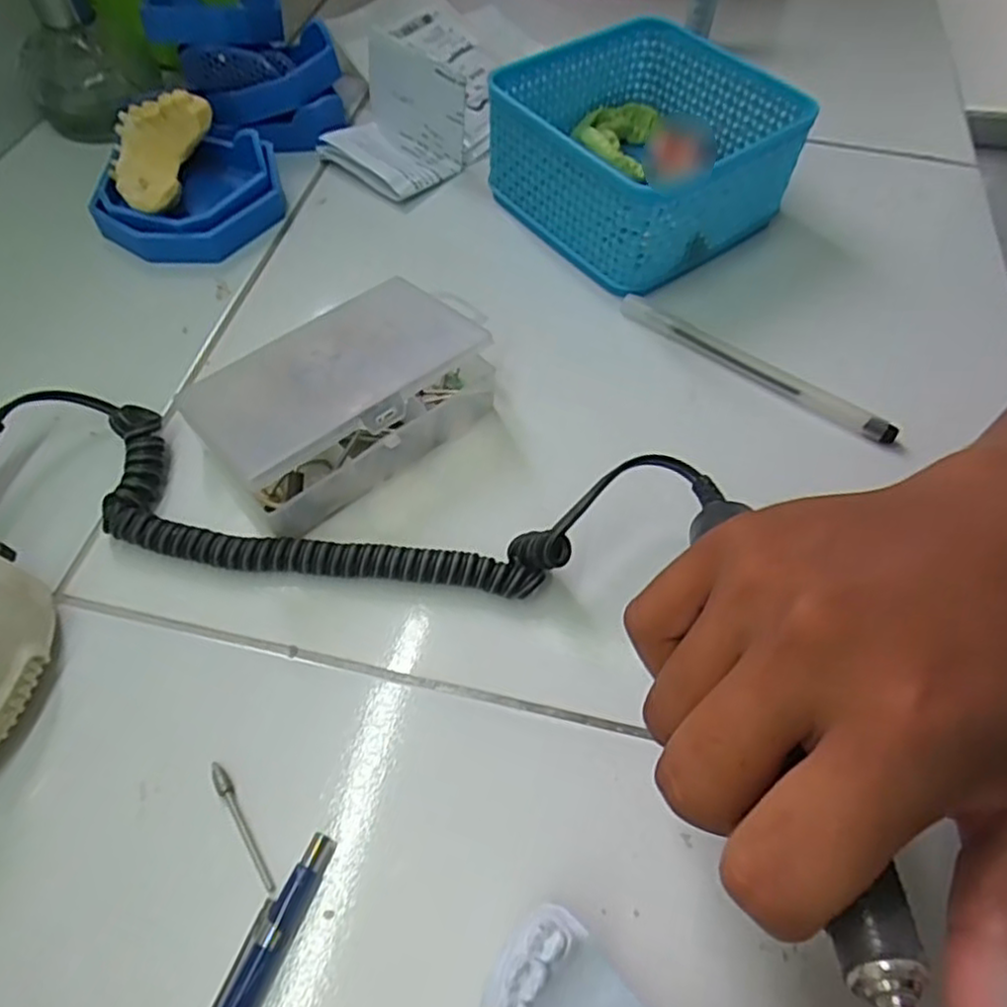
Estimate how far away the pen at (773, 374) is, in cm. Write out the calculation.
Opposite edges: (621, 302), (897, 441)
Actual size across the view ≈ 14.9 cm
Apparent size = √((897 - 621)² + (441 - 302)²) = 309 px
Focal length ≈ 690 px
Depth = focal length · actual size / apparent size = 690 · 14.9 / 309 = 33.3 cm
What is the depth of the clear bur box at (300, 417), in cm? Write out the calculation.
Opposite edges: (225, 475), (469, 318)
Actual size across the view ≈ 12.4 cm
Apparent size = √((469 - 225)² + (475 - 318)²) = 290 px
Depth = focal length · actual size / apparent size = 690 · 12.4 / 290 = 29.5 cm
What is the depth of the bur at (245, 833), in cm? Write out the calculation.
Opposite edges: (212, 763), (276, 891)
Actual size across the view ≈ 4.7 cm
Apparent size = √((276 - 212)² + (891 - 763)²) = 143 px
Depth = focal length · actual size / apparent size = 690 · 4.7 / 143 = 22.7 cm
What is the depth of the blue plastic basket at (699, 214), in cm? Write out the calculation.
Opposite edges: (490, 115), (818, 115)
Actual size across the view ≈ 18.1 cm
Apparent size = 818 - 490 = 328 px
Depth = focal length · actual size / apparent size = 690 · 18.1 / 328 = 38.1 cm
